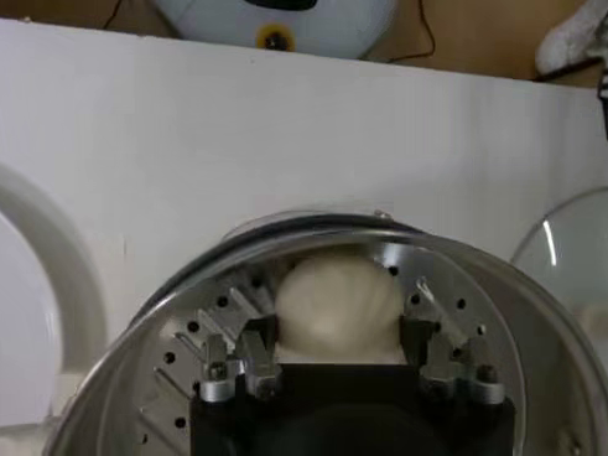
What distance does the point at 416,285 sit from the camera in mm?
266

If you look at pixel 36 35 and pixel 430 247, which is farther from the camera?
pixel 36 35

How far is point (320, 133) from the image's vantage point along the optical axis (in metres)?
0.387

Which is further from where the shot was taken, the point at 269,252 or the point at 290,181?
the point at 290,181

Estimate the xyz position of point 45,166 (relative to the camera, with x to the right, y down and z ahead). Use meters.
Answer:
(-0.224, -0.053, 0.358)

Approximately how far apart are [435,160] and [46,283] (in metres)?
0.372

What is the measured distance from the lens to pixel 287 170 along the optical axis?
0.386 meters

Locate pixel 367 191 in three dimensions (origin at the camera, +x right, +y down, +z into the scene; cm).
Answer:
(6.2, -3.6, 39.6)

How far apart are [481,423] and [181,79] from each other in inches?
13.72

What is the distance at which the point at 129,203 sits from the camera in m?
0.370

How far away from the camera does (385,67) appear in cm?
38.9

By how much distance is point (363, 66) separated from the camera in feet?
1.264

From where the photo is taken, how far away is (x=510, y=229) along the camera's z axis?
424 mm

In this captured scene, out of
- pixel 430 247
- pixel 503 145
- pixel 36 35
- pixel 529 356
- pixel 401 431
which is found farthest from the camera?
pixel 503 145

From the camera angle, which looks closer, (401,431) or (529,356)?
(401,431)

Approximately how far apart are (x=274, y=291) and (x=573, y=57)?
3.888 feet

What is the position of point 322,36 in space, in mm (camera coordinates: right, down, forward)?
(40, -404, 854)

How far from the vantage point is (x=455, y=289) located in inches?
10.34

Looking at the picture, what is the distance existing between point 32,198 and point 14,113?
2.87 inches

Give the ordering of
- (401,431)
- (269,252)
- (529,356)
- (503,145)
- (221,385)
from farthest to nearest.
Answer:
(503,145) → (529,356) → (269,252) → (221,385) → (401,431)

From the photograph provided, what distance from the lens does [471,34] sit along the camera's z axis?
3.711 feet

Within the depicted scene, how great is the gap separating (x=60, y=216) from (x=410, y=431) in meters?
0.353

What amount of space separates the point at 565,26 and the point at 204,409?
52.30 inches
